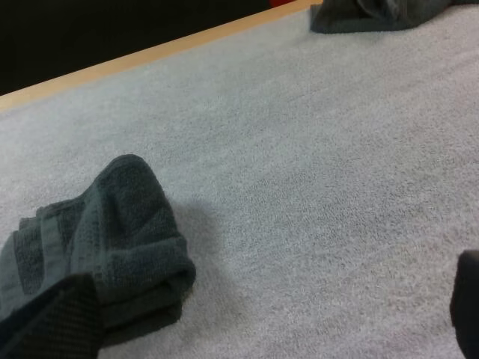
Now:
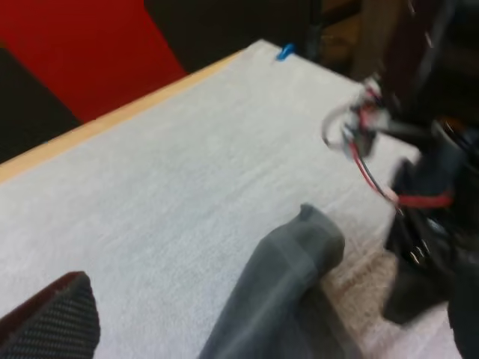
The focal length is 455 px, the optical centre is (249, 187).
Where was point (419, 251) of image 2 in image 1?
out of view
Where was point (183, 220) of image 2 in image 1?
[377, 88]
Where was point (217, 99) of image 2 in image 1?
out of view
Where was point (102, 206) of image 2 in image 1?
[293, 69]
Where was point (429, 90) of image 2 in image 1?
out of view
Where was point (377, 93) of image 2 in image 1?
out of view
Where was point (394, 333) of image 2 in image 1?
out of view
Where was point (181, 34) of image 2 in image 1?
out of view
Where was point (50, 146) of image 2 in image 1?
[254, 19]
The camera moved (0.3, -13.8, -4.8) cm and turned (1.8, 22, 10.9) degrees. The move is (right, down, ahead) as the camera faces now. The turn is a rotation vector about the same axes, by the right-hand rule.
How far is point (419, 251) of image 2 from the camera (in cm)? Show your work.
In image 1: out of view, so can't triangulate
Estimated depth ~ 30.8 cm
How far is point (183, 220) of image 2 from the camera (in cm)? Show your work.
In image 1: (377, 88)
Lens distortion: small
With the camera's turn undone = (377, 88) rotated by (-1.8, -22, -10.9) degrees = (181, 100)
Disparity in y = 100 - 220 = -120 px
Pixels from centre = 100 - 187 = -87 px
Depth = (focal length * move down - pixels from centre * move ahead) / disparity = (455 * (-13.8) - (-87) * (-4.8)) / (-120) = (-6279 - 417.6) / (-120) = -6696.6 / (-120) = 55.8 cm
